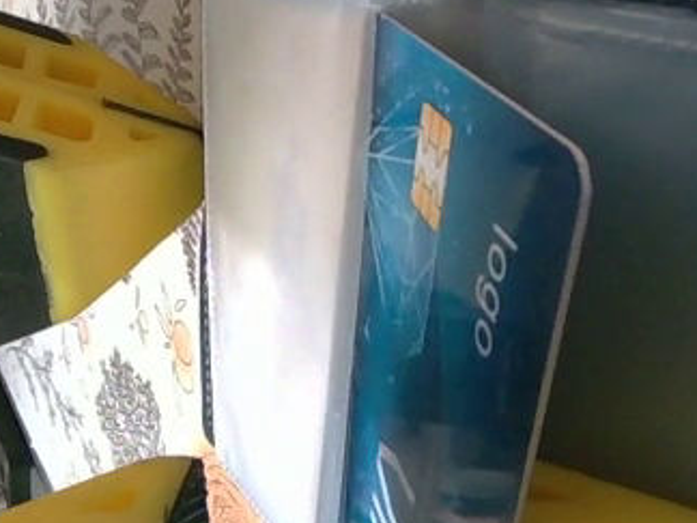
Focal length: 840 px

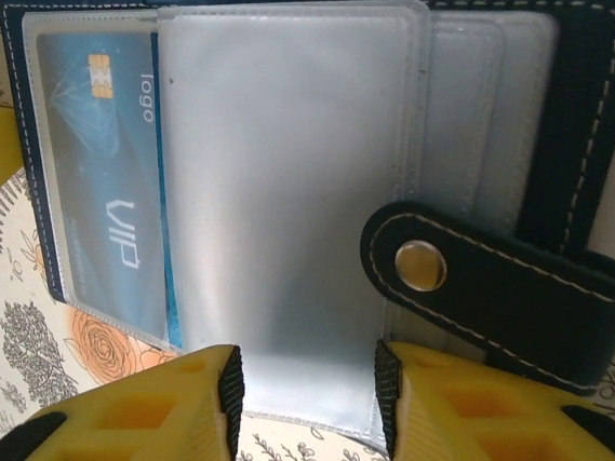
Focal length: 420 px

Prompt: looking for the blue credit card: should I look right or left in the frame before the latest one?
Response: right

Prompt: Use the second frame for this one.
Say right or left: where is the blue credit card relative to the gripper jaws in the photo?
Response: left

